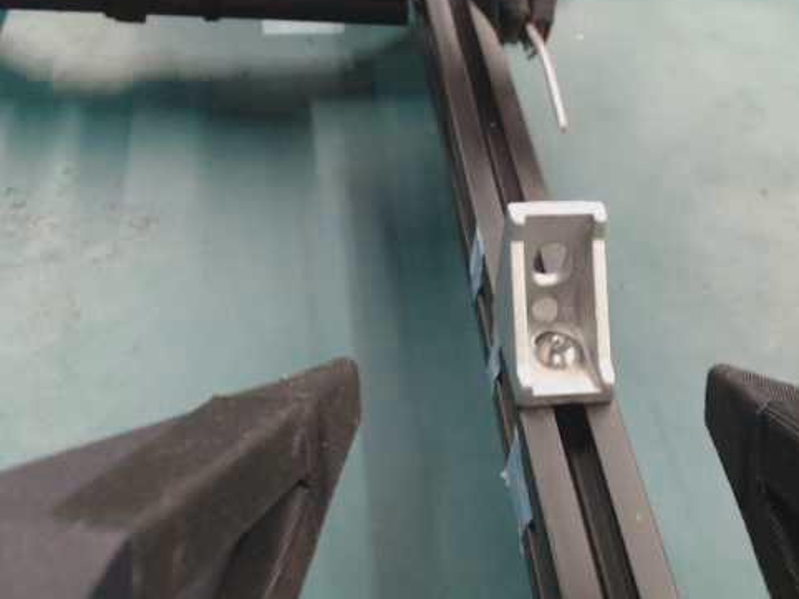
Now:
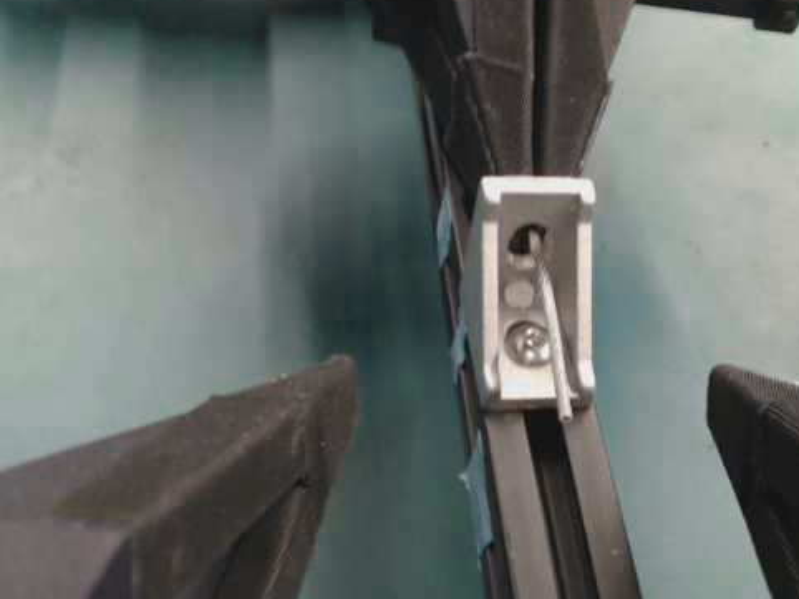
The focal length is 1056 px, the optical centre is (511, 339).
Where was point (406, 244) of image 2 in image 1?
[442, 289]
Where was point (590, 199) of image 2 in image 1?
[602, 218]
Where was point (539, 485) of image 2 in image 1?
[570, 468]
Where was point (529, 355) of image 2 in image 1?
[556, 359]
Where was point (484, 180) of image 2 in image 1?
[510, 205]
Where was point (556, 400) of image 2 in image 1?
[581, 395]
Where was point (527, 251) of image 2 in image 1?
[550, 271]
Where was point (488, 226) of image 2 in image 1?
[515, 245]
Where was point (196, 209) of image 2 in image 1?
[253, 266]
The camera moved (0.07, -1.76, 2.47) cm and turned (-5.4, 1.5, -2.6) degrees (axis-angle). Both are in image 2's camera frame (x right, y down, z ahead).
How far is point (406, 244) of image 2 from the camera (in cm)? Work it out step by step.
Match in image 1: (442, 289)
Lens distortion: small
With the camera's turn undone = (442, 289) rotated by (5.4, -1.5, 2.6) degrees = (418, 185)
Disparity in y = 185 - 244 = -59 px
Pixels from centre = 185 - 339 = -154 px
Depth = (focal length * move down - pixels from centre * move ahead) / disparity = (1056 * (-1.76) - (-154) * 2.47) / (-59) = (-1858.56 - (-380.38)) / (-59) = -1478.18 / (-59) = 25.1 cm
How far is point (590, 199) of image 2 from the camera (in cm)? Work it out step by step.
Match in image 1: (602, 218)
Lens distortion: small
With the camera's turn undone = (602, 218) rotated by (5.4, -1.5, 2.6) degrees = (583, 120)
Disparity in y = 120 - 199 = -79 px
Pixels from centre = 120 - 339 = -219 px
Depth = (focal length * move down - pixels from centre * move ahead) / disparity = (1056 * (-1.76) - (-219) * 2.47) / (-79) = (-1858.56 - (-540.93)) / (-79) = -1317.63 / (-79) = 16.7 cm
